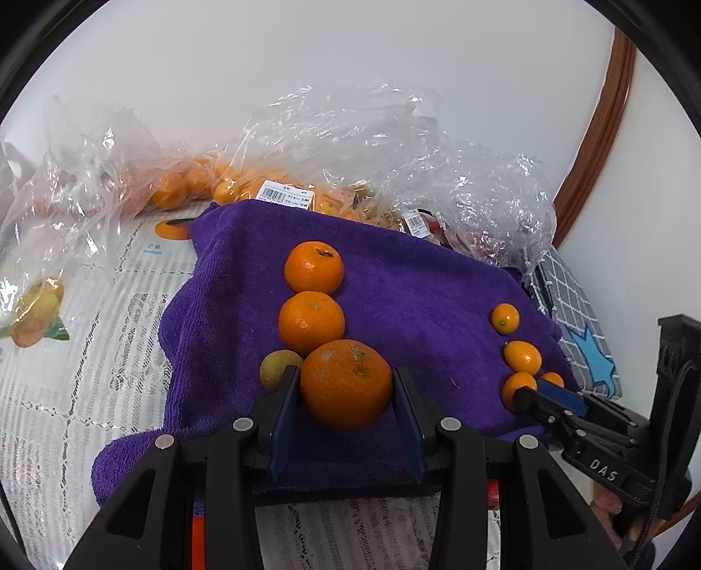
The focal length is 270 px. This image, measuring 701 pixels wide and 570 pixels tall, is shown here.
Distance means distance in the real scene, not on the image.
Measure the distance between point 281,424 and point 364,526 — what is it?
0.272 feet

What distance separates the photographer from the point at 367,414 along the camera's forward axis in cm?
10.0

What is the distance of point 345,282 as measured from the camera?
0.23 m

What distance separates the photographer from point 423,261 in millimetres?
272

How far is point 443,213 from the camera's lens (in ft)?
1.04

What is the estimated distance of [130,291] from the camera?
0.15 metres

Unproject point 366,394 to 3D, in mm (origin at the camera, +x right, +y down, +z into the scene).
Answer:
(8, 35, 100)

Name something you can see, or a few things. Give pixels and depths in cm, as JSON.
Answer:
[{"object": "mandarin", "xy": [346, 384], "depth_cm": 10.0}, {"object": "soft purple towel", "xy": [416, 285], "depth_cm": 26.4}]

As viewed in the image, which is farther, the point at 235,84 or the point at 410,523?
the point at 235,84

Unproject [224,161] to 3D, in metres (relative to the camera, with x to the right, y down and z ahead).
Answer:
(-0.133, -0.157, 0.245)

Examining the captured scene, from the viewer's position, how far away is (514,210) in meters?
0.30

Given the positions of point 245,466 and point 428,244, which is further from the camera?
point 428,244

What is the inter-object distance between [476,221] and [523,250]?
0.09 metres

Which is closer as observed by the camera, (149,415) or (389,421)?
(149,415)

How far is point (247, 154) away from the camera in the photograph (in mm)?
249

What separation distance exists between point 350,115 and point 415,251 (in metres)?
0.19

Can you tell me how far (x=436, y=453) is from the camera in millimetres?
69

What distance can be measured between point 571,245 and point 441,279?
534 millimetres
